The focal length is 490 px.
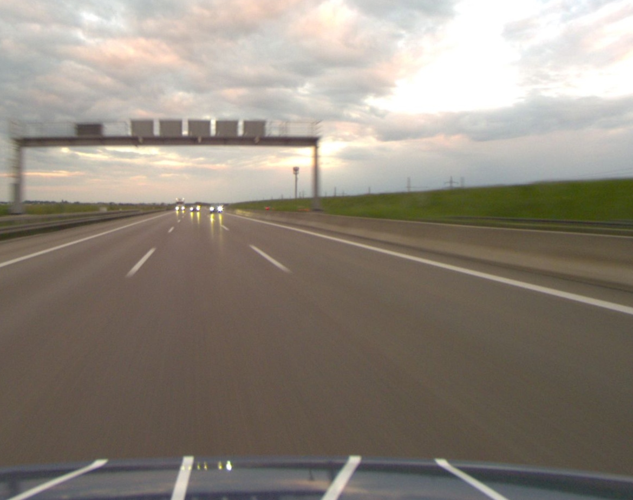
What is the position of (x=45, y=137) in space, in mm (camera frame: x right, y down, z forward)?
(-17223, -7116, 27926)

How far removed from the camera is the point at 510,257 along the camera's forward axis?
12.3 metres

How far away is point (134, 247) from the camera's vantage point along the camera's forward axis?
1794 centimetres

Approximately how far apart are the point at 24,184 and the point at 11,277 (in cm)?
2120

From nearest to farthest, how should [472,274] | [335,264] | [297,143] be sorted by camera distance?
[472,274]
[335,264]
[297,143]

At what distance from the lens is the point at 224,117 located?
31.6m

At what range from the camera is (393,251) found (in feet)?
55.4

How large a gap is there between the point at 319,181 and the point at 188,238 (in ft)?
40.7

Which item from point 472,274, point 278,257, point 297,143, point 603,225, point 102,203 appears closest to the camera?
point 472,274

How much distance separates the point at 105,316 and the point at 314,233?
18511mm

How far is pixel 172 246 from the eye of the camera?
18.3 m

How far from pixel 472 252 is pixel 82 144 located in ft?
82.0

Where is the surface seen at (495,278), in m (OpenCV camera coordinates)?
(3.48, 0.55, 11.62)

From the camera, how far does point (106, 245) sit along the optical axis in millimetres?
19330

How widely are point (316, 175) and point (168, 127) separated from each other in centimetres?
1021

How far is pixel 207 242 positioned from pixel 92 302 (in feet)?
40.4

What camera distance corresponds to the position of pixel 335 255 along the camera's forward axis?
15508 millimetres

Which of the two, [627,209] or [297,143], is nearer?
[297,143]

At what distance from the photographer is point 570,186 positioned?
49.1 m

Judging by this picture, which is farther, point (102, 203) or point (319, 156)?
point (102, 203)

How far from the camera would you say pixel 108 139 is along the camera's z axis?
29282 millimetres

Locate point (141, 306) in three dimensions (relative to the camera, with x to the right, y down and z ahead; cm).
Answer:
(-291, 96, 781)

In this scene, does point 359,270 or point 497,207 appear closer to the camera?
point 359,270
